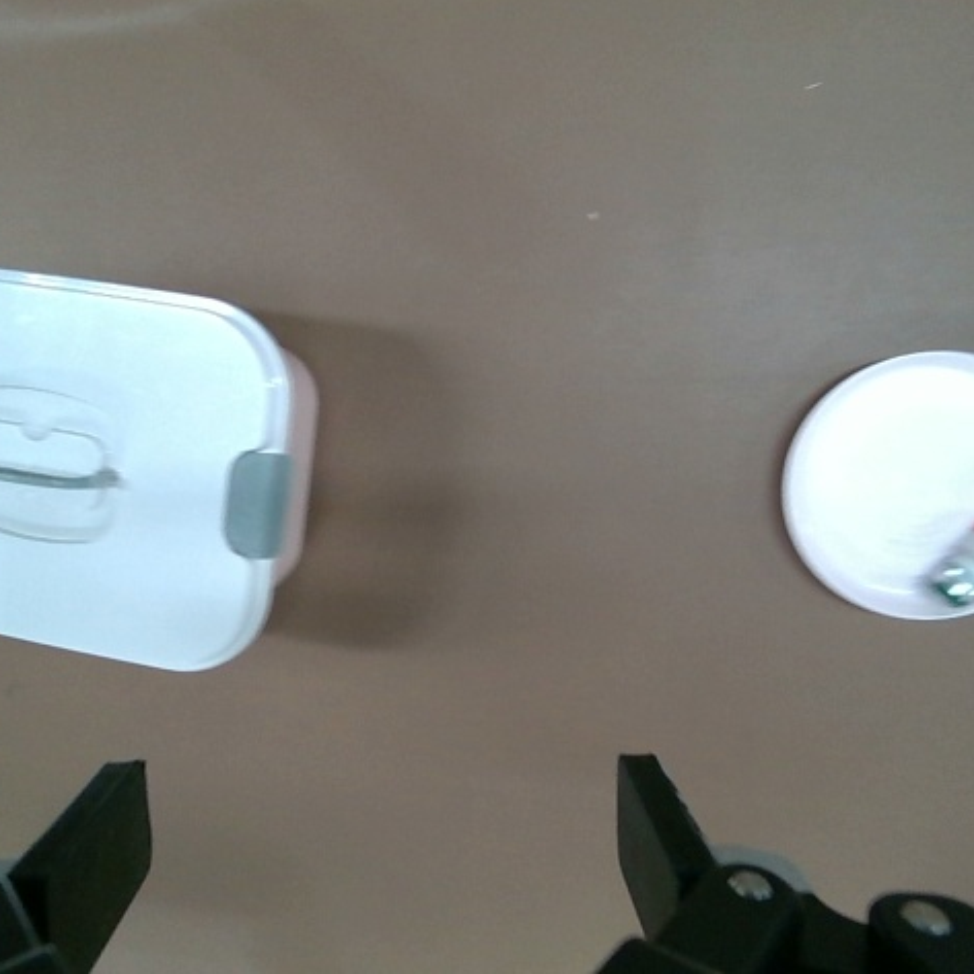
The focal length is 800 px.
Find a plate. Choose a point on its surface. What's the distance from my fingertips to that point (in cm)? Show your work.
Where the fingertips would meet: pixel (382, 773), depth ~ 16.4 cm
Plate: pixel (927, 443), depth ~ 54.9 cm
Forward = object depth - fingertip depth = 54.9 - 16.4 = 38.5 cm
Right of the fingertips ~ 35.3 cm
Down from the fingertips ~ -8.7 cm
Total distance = sqrt(forward**2 + right**2 + down**2) = sqrt(38.5**2 + 35.3**2 + (-8.7)**2) = 53.0 cm
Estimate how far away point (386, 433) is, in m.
0.625
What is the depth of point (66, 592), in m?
0.521
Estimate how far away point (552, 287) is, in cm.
58.9
